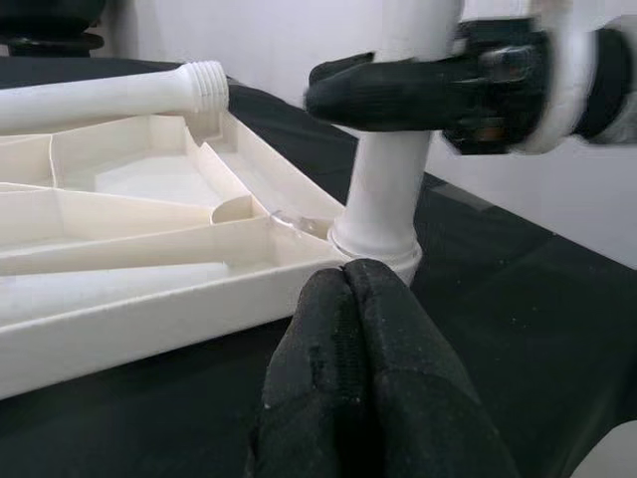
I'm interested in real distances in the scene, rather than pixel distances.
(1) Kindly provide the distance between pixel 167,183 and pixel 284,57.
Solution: ~384 mm
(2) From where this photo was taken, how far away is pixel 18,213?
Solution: It's about 245 mm away.
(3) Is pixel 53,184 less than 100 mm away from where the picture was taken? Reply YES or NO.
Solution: NO
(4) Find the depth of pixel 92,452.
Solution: 161 mm.
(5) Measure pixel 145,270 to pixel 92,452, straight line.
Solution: Roughly 91 mm in a straight line.
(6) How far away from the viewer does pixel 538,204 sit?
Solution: Depth: 383 mm.
